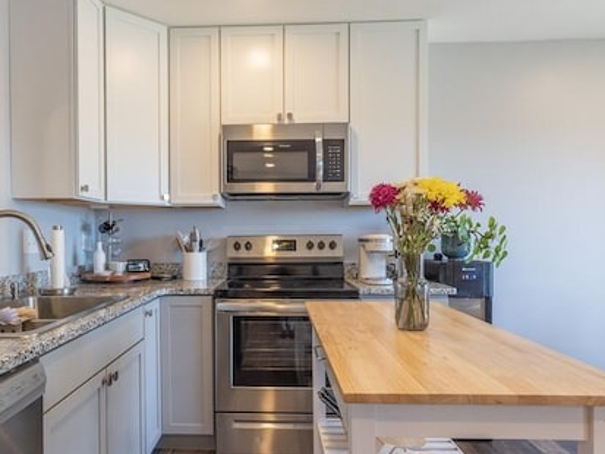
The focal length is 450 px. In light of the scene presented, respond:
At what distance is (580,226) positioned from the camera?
10.6 ft

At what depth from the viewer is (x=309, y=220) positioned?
3076mm

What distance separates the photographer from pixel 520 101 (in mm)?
3232

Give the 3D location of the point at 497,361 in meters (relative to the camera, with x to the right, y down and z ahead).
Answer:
(0.42, 0.30, 1.03)

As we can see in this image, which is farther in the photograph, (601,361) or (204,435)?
(601,361)

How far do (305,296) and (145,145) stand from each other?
1.28 metres

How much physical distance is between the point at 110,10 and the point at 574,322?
3.48 m

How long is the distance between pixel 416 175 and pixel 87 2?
79.6 inches

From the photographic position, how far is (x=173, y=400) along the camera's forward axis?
237 cm

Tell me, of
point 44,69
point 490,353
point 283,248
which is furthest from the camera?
point 283,248

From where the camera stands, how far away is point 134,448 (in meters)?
1.93

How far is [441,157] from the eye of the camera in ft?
10.5

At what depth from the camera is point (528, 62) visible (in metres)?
3.24

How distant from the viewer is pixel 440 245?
2.98 metres

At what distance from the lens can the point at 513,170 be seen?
10.6 feet

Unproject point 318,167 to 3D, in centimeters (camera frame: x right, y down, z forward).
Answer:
(8, -34, 267)

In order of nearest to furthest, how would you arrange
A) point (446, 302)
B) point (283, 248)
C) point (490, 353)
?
point (490, 353) < point (446, 302) < point (283, 248)

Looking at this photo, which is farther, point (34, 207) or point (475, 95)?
point (475, 95)

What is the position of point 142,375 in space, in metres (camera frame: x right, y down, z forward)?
(-0.77, 0.72, 2.10)

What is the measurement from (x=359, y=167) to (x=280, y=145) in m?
0.50

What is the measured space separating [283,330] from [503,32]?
2352mm

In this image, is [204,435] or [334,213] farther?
[334,213]

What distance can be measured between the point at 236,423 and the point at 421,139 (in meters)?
1.93
